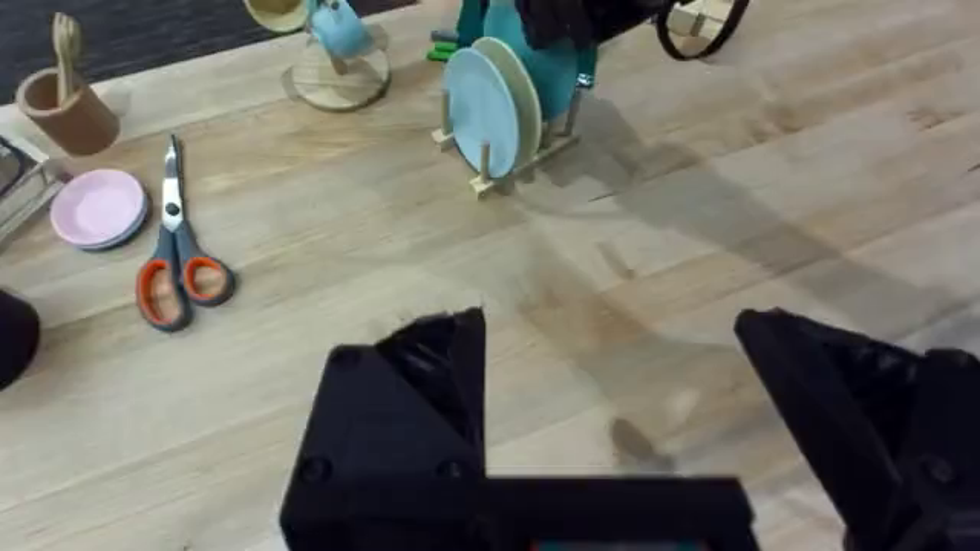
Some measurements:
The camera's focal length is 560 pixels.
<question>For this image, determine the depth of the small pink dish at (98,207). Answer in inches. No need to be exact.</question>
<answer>About 20 inches.</answer>
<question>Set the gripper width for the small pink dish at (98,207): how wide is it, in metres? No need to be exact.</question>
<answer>0.08 metres, roughly.</answer>
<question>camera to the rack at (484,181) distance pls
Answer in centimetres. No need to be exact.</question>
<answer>Looks like 52 centimetres.</answer>
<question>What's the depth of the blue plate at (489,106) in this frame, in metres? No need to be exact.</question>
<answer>It's 0.47 metres away.</answer>
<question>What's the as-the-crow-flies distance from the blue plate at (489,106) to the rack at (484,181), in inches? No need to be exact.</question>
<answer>Looks like 3 inches.</answer>
